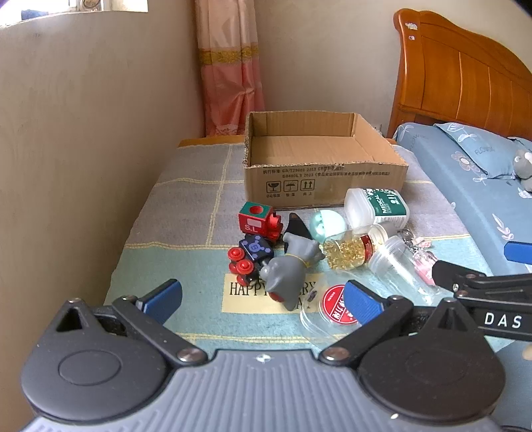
Can you estimate how wide the red toy train actually is? Tell me briefly.
Answer: It measures about 3.9 cm.
Need to know the nearer one: the red label or the red toy train. Tell me briefly.
Answer: The red label is nearer the lens.
Actual length of the red toy train, please. Tell me briefly.
Answer: I make the red toy train about 5.7 cm.
Distance from camera: which is greater, the curtain or the white medical jar? Tell me briefly.
Answer: The curtain is deeper.
